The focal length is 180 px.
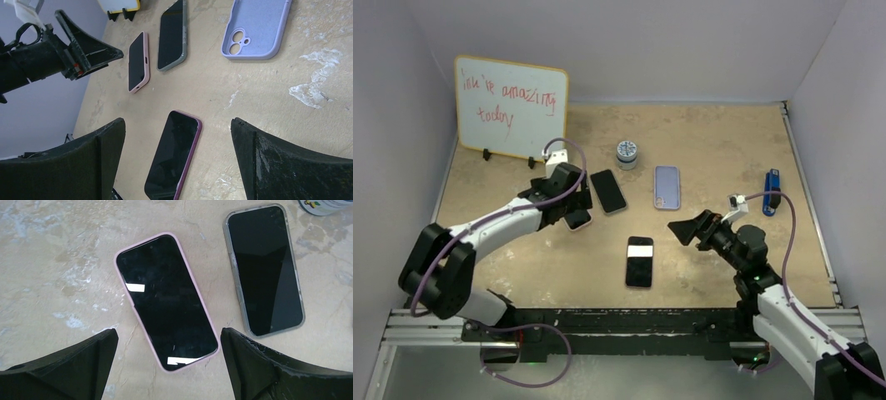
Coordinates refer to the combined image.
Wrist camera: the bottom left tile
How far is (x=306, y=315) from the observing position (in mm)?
227

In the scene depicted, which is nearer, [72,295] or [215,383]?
[72,295]

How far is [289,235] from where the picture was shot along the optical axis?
208 mm

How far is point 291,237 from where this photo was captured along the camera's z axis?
21.8 cm

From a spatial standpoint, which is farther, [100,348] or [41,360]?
[100,348]

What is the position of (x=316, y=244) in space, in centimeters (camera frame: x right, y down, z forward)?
(17.2, -7.2, 22.2)

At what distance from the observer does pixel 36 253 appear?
7.63 inches

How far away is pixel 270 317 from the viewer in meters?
0.211

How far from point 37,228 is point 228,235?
0.688 ft

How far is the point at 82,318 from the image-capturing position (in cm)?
20.3

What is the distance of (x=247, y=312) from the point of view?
208 millimetres

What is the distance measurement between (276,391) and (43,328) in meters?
0.232

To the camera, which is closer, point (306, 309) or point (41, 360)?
point (41, 360)

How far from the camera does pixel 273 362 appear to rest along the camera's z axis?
7.8 cm

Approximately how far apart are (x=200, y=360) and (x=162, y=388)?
0.060m

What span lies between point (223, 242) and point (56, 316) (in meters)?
0.210

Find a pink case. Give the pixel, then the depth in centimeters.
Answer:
(166, 302), 19.8 centimeters

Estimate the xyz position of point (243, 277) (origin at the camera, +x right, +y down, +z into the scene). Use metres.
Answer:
(0.074, -0.028, 0.205)
